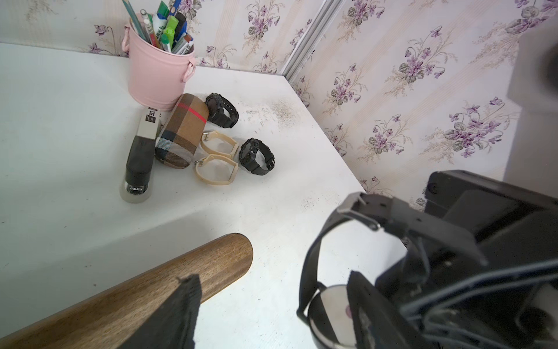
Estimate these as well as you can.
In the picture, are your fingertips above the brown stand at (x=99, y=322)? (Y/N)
Y
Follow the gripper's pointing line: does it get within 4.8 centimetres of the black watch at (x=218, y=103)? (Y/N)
N
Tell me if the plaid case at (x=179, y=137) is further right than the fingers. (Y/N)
N
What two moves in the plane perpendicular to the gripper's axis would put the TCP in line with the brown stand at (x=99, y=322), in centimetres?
left 13.3; down 7.4
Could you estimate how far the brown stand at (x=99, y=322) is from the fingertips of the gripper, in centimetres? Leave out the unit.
15.4
